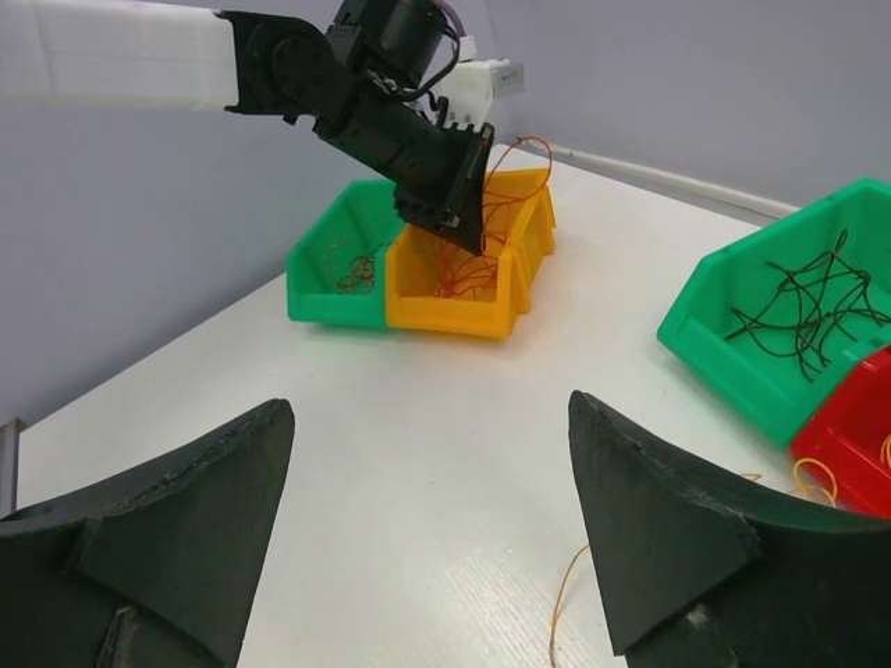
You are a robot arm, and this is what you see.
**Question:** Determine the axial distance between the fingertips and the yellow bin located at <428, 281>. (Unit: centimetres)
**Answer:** About 31.5 centimetres, forward only.

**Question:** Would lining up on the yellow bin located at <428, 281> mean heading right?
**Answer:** no

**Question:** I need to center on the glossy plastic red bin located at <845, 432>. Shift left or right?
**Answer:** Easy: right.

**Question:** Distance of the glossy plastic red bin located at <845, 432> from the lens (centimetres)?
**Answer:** Close to 29.9 centimetres.

